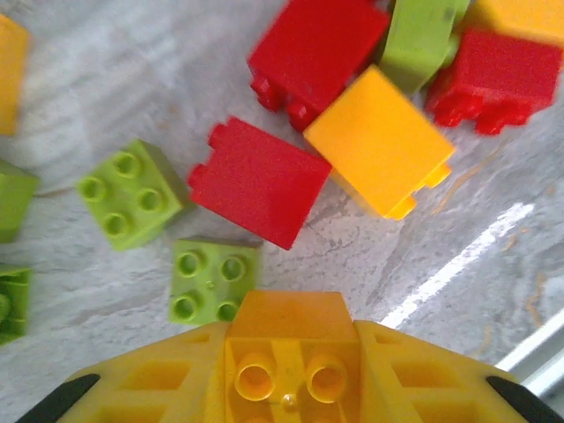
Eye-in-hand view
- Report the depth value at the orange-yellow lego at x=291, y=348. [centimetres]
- 7.8 cm
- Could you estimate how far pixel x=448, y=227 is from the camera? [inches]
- 5.5 in
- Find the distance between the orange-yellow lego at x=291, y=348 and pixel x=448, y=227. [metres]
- 0.093 m
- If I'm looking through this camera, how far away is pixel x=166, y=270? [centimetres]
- 14.9 cm
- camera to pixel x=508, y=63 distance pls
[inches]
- 4.2 in
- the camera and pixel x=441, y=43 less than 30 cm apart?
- yes
